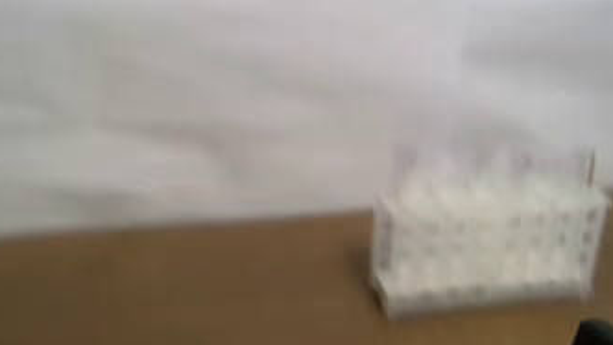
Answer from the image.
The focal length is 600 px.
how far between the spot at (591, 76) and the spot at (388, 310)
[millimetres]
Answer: approx 377 mm
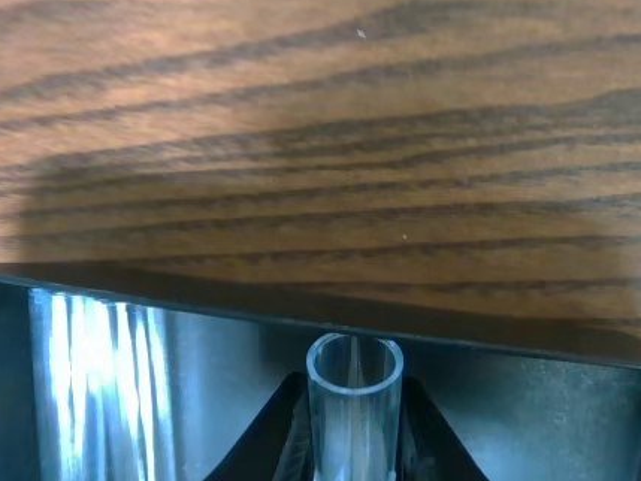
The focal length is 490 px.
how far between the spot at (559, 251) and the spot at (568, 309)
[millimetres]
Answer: approx 15 mm
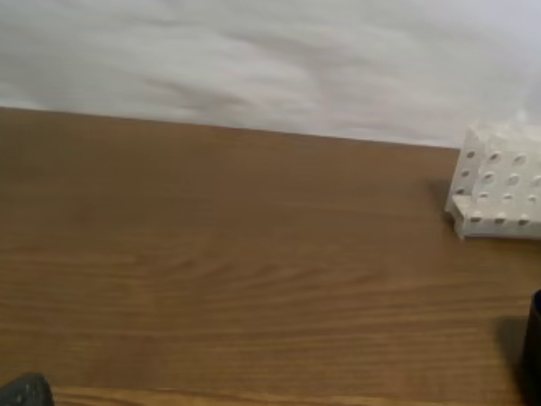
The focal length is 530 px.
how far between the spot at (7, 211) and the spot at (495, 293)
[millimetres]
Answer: approx 395 mm
